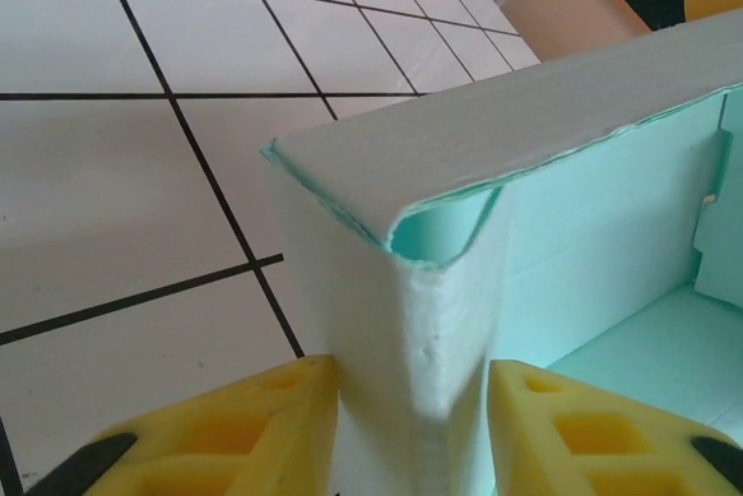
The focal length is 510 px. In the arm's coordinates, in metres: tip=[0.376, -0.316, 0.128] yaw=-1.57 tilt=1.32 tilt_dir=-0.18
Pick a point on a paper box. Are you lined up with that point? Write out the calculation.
Paper box: at (468, 171)
Spot straight below the gripper: (412, 382)
Gap right in the picture ≈ -0.021 m (measured in the arm's xy plane; from this camera angle, the point appears right of the landing spot)
Gap up in the picture ≈ 0.006 m
Picture right, in the arm's axes = (cos(yaw), sin(yaw)) = (cos(-1.57), sin(-1.57)) = (0.001, -1.000)
Picture up, in the arm's axes = (-sin(yaw), cos(yaw)) = (1.000, 0.001)
Move = gap right × picture right + gap up × picture up = -0.021 × (0.001, -1.000) + 0.006 × (1.000, 0.001) = (0.006, 0.021) m
Target = tip + move = (0.376, -0.316) + (0.006, 0.021) = (0.382, -0.295) m
Distance to move = √(0.006² + 0.021²) = 0.022 m
Lined up (within 0.02 m)? 0.022 ≥ 0.02, so no
